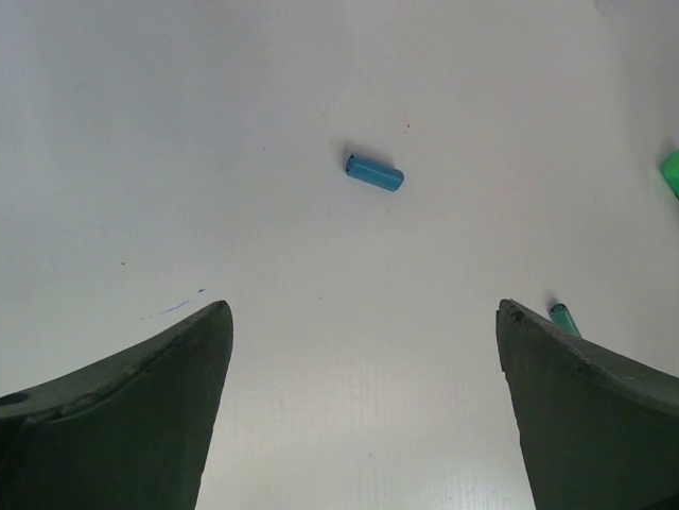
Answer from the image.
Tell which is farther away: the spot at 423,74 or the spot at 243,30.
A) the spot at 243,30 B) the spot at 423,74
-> B)
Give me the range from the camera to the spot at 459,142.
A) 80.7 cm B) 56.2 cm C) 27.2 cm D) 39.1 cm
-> C)
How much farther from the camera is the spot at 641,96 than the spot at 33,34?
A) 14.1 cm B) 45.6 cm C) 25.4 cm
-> A)
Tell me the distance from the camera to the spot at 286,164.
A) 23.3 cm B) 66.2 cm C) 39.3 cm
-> A)
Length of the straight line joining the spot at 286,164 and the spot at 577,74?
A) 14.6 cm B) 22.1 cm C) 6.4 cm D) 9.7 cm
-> B)
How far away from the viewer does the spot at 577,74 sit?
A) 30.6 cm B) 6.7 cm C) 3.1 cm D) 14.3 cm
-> A)
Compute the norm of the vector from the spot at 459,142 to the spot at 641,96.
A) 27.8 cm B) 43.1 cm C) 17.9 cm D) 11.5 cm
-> C)
